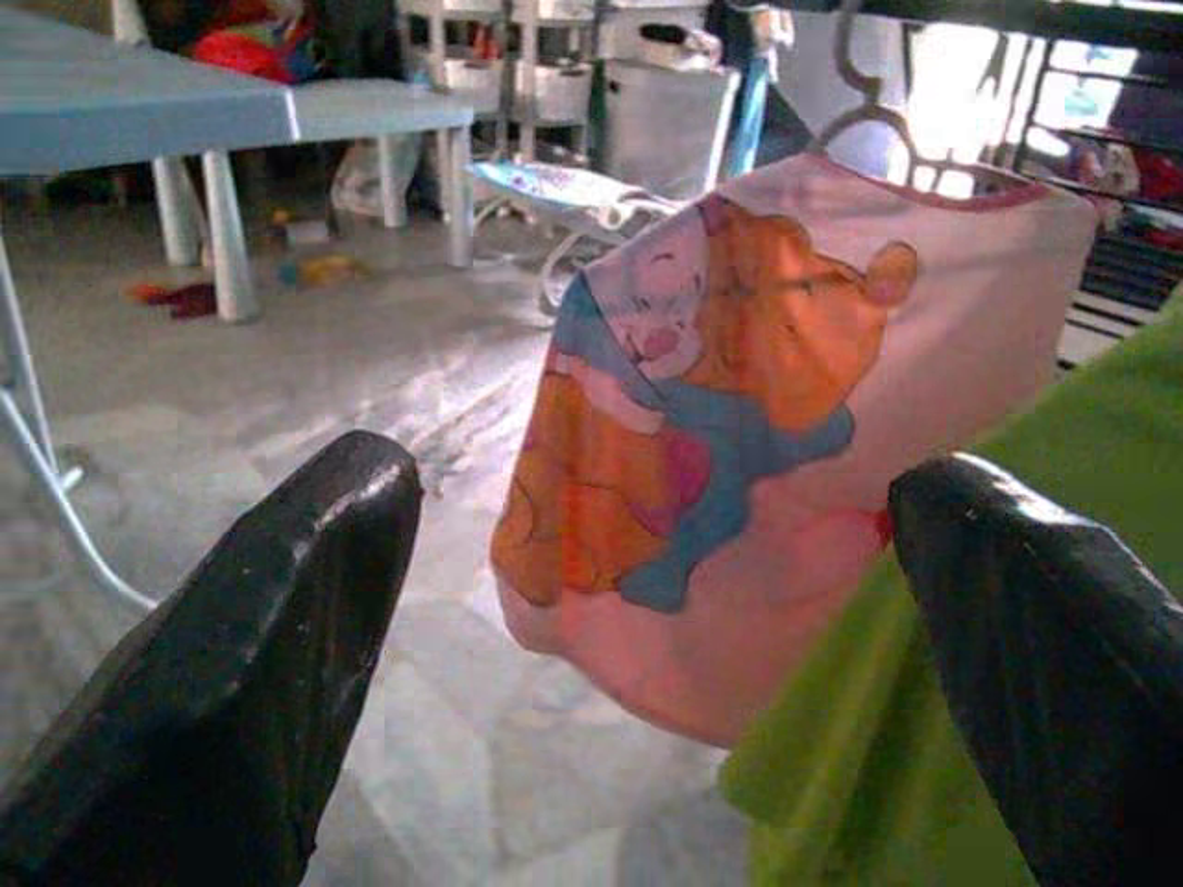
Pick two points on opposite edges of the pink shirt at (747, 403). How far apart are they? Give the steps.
Real span ≈ 43.7 cm
Endpoints: (534, 649), (929, 194)
Span in pixels = sqrt((929 - 534)^2 + (649 - 194)^2) = 603 px
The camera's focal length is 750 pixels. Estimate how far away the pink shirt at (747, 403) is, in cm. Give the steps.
Distance from the camera = focal length * real span / span in pixels = 750 * 43.7 / 603 = 54.4 cm
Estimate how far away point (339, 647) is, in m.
0.075
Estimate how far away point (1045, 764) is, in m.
0.073
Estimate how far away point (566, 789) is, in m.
0.880
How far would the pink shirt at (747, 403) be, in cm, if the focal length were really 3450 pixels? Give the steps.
Distance from the camera = focal length * real span / span in pixels = 3450 * 43.7 / 603 = 250.0 cm
